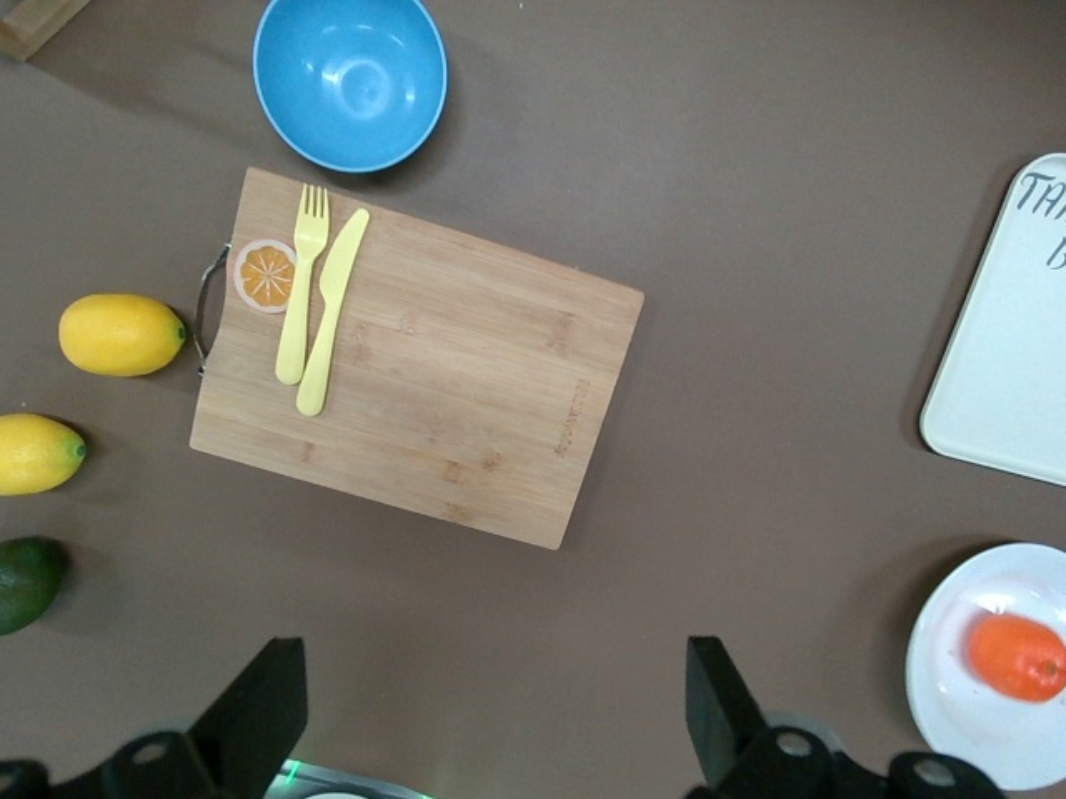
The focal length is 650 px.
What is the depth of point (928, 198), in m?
0.532
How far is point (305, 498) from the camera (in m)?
0.559
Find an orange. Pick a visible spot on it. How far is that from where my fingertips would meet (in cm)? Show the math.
Where the fingertips would meet: at (497, 650), depth ~ 16.4 cm
Orange: at (1018, 655), depth ~ 57.3 cm
Ahead = object depth - fingertip depth = 57.3 - 16.4 = 40.9 cm
Right of the fingertips ~ 44.0 cm
Down from the fingertips ~ 16.0 cm
Total distance = sqrt(ahead**2 + right**2 + down**2) = sqrt(40.9**2 + 44.0**2 + 16.0**2) = 62.2 cm
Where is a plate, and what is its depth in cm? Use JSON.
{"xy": [958, 691], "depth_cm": 62.4}
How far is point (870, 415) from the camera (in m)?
0.568
